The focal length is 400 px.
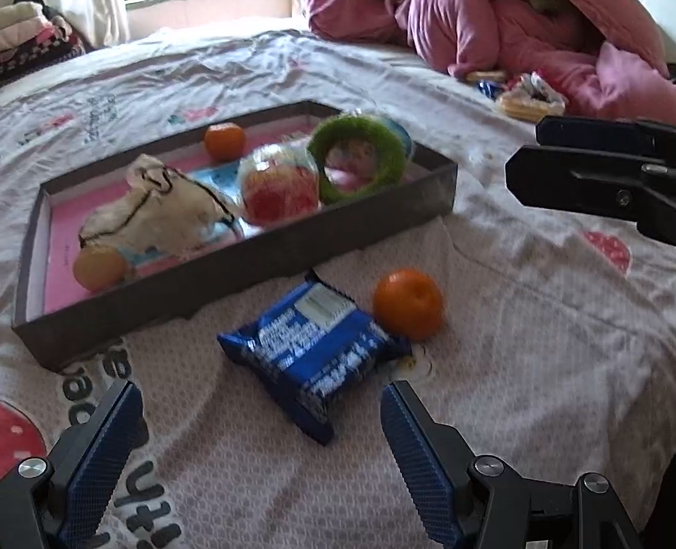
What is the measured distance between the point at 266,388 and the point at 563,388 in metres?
0.15

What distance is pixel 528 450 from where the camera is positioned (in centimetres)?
14.9

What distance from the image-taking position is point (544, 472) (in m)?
0.14

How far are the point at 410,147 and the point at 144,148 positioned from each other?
10.04 inches

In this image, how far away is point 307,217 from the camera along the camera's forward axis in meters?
0.22

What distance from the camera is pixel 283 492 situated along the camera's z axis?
5.50 inches

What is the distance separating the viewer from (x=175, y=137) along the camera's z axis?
0.36 metres

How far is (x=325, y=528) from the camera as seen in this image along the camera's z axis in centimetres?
12.9

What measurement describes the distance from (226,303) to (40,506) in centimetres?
16.2

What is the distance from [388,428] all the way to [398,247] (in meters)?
0.16

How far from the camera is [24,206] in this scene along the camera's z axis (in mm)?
316

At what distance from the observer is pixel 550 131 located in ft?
0.55

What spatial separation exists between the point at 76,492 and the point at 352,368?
12.4cm

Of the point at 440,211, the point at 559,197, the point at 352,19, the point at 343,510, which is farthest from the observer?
the point at 352,19

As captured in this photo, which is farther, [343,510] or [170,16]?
[170,16]

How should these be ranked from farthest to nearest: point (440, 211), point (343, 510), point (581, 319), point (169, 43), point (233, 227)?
1. point (169, 43)
2. point (440, 211)
3. point (233, 227)
4. point (581, 319)
5. point (343, 510)

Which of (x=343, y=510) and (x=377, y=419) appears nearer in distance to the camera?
(x=343, y=510)

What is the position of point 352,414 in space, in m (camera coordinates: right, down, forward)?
(0.008, 0.063, 0.173)

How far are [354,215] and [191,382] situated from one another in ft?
0.44

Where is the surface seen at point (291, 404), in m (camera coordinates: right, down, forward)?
(-0.019, 0.055, 0.163)

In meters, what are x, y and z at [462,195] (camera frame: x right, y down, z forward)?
(0.101, -0.063, 0.304)

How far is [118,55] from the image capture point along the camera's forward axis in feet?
3.60

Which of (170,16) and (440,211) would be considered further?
(170,16)
